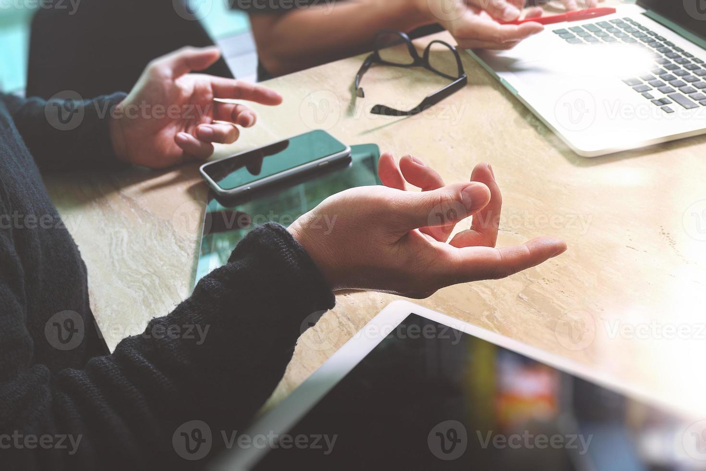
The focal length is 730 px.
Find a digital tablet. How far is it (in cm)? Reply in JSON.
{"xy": [278, 204], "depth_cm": 66.2}
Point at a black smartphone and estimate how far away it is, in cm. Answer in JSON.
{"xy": [274, 164], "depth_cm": 69.5}
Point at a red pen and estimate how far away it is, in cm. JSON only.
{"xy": [567, 16], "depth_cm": 86.1}
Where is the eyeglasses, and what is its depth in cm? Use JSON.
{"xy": [413, 59], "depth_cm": 87.4}
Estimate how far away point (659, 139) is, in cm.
67.5
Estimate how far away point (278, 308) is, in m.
0.518
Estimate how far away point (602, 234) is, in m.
0.604
